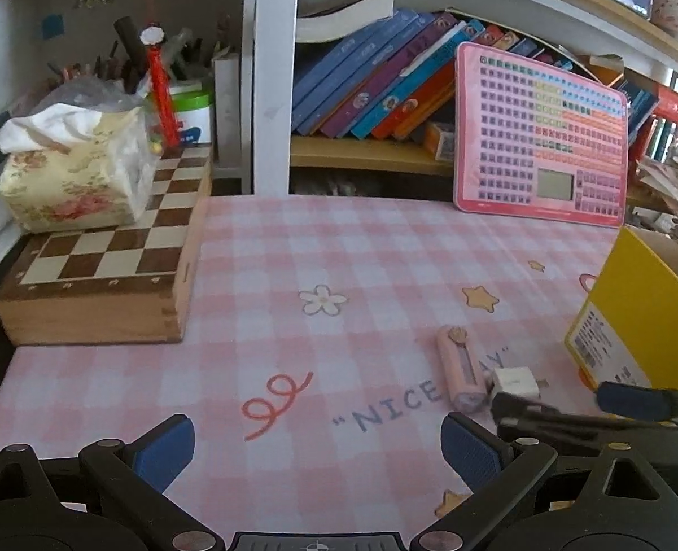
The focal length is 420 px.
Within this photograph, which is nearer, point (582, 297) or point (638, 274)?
point (638, 274)

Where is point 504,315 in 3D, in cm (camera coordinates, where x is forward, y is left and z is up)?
(34.3, -14.4, -3.3)

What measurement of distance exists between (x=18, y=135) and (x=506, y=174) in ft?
1.703

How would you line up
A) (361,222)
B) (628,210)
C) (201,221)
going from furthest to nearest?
(628,210) → (361,222) → (201,221)

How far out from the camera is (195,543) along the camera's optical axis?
54mm

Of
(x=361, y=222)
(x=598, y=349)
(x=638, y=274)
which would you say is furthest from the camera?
(x=361, y=222)

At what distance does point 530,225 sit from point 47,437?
541 millimetres

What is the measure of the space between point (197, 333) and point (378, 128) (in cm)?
37.3

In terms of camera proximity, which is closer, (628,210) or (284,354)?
(284,354)

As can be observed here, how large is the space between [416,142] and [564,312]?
0.308m

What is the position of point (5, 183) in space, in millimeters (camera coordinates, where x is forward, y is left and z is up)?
(237, 247, 77)

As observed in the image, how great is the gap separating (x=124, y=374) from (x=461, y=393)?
0.222m

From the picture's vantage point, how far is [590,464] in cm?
7.8

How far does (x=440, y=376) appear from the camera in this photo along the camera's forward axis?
281mm

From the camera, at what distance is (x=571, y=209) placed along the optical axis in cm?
52.3

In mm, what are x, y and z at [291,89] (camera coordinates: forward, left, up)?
(408, 48, 195)

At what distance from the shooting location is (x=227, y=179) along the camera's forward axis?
52.2 centimetres

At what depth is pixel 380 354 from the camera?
0.955 feet

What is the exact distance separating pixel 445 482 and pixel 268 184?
36.4 centimetres

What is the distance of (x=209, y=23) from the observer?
56.2 centimetres

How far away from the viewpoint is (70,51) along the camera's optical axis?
53.5cm

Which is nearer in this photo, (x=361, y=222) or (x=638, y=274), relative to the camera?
(x=638, y=274)

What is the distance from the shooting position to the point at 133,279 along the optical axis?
0.254 m
